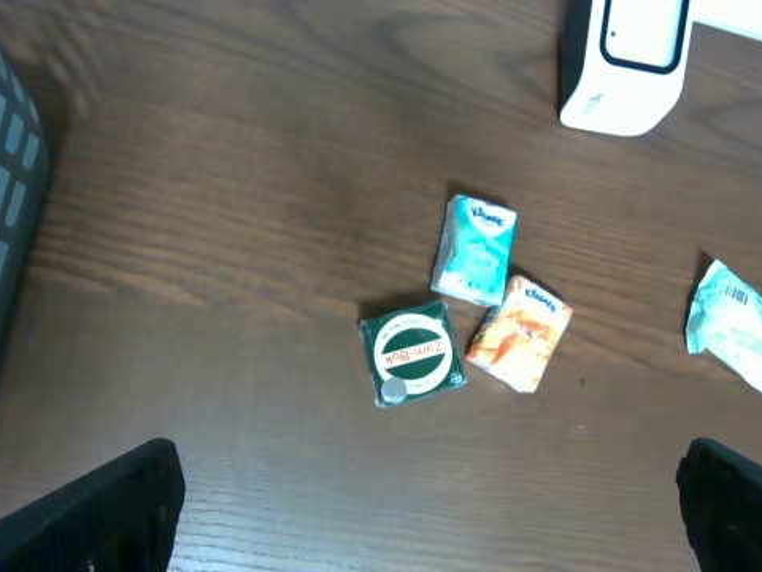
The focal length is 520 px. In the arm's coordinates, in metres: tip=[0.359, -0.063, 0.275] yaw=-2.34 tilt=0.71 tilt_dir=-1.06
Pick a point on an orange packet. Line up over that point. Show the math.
Orange packet: pixel (515, 342)
Going straight down, the gripper lands at: (326, 419)
Gap right in the picture ~ 0.130 m
Gap up in the picture ~ 0.056 m
Picture right, in the arm's axes = (cos(yaw), sin(yaw)) = (cos(-2.34), sin(-2.34)) = (-0.696, -0.718)
Picture up, in the arm's axes = (-sin(yaw), cos(yaw)) = (0.718, -0.696)
Move = gap right * picture right + gap up * picture up = 0.130 * (-0.696, -0.718) + 0.056 * (0.718, -0.696) = (-0.050, -0.132) m
New position = tip + move = (0.359, -0.063) + (-0.050, -0.132) = (0.309, -0.195) m
Distance to move = sqrt((-0.050)**2 + (-0.132)**2) = 0.141 m
Lined up before moving (within 0.02 m)? 0.141 >= 0.02, so no
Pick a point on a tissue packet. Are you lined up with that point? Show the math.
Tissue packet: pixel (473, 256)
Going straight down, the gripper lands at: (326, 419)
Gap right in the picture ~ 0.097 m
Gap up in the picture ~ 0.117 m
Picture right, in the arm's axes = (cos(yaw), sin(yaw)) = (cos(-2.34), sin(-2.34)) = (-0.696, -0.718)
Picture up, in the arm's axes = (-sin(yaw), cos(yaw)) = (0.718, -0.696)
Move = gap right * picture right + gap up * picture up = 0.097 * (-0.696, -0.718) + 0.117 * (0.718, -0.696) = (0.016, -0.151) m
New position = tip + move = (0.359, -0.063) + (0.016, -0.151) = (0.375, -0.214) m
Distance to move = sqrt(0.016**2 + (-0.151)**2) = 0.152 m
Lined up (within 0.02 m)? 0.152 >= 0.02, so no
